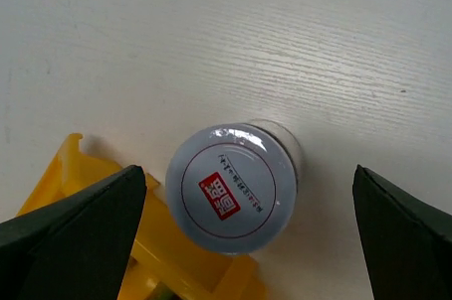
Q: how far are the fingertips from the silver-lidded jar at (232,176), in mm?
30
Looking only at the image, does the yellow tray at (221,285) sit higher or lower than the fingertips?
lower
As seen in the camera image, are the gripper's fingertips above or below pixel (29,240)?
above
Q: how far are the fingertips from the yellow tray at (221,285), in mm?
99
